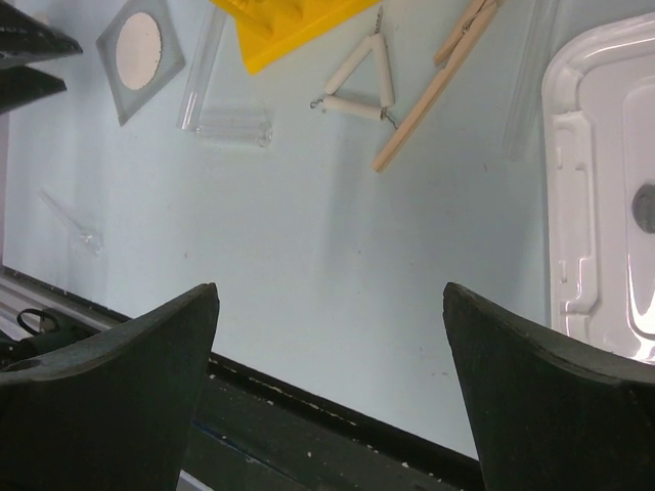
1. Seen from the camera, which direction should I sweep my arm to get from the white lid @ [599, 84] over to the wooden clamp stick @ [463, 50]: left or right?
left
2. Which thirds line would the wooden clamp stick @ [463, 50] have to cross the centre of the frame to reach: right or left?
left
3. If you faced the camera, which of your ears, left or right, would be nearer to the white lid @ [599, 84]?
left
